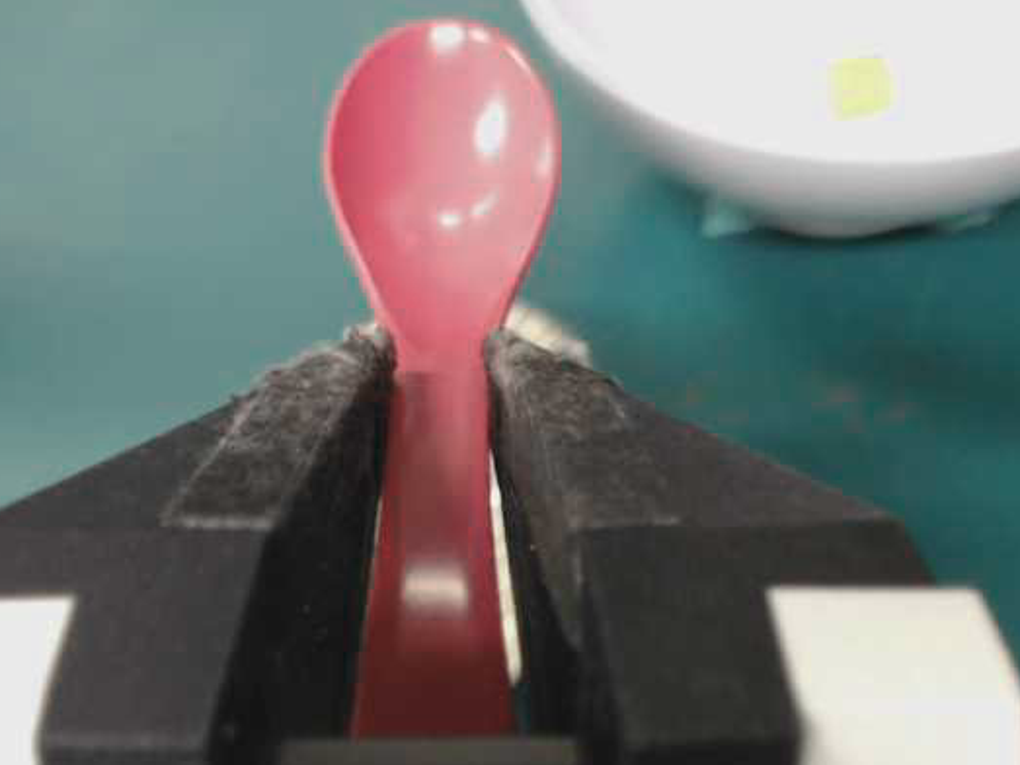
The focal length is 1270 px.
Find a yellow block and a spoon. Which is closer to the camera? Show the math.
Yellow block: at (861, 84), depth ≈ 28.8 cm
Spoon: at (414, 98), depth ≈ 18.4 cm
Depths: 18.4 < 28.8
Closer: spoon
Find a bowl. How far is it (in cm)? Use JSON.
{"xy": [839, 30], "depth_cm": 34.4}
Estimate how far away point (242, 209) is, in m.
0.338
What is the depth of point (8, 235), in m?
0.345
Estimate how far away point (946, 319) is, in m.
0.285
